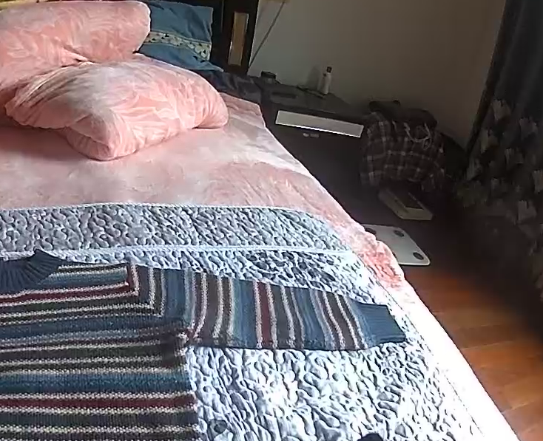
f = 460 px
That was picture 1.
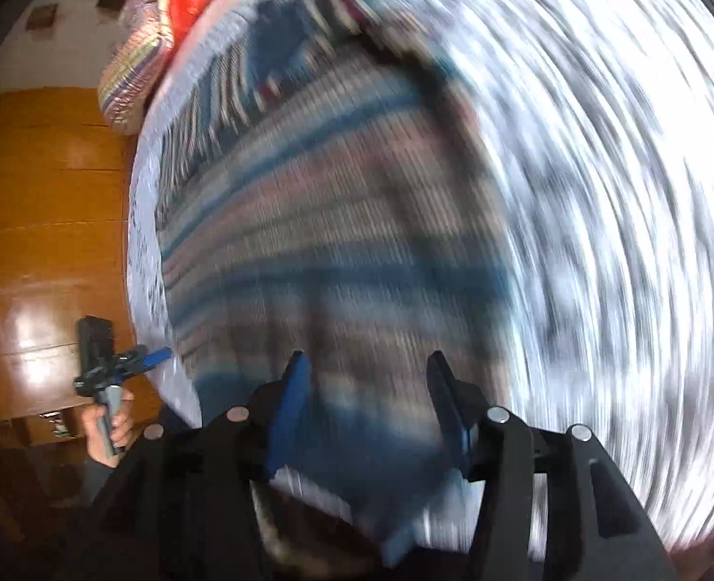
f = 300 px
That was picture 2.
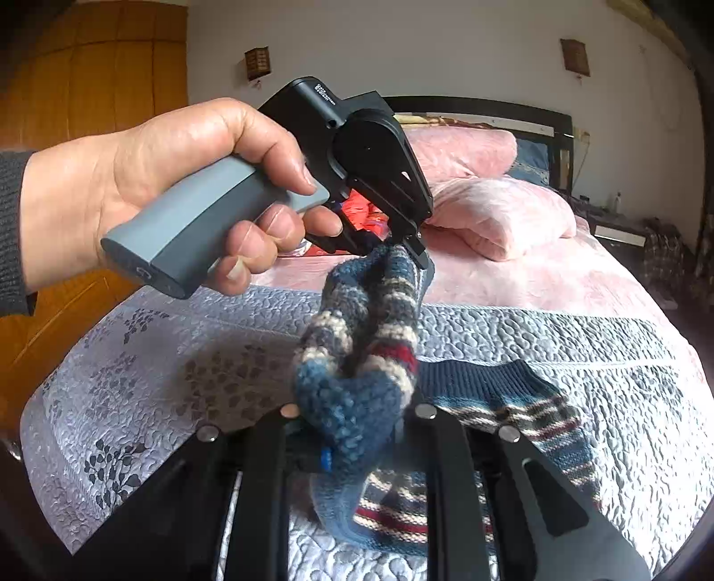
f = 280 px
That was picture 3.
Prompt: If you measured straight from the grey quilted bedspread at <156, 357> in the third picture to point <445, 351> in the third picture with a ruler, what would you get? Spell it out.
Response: Fifty-seven centimetres.

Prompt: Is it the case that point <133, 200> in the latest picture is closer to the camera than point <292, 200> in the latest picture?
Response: Yes.

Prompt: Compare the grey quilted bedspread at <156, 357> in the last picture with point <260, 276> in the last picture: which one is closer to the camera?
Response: The grey quilted bedspread at <156, 357> in the last picture.

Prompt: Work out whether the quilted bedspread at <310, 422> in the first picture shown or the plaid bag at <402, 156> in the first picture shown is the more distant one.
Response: The plaid bag.

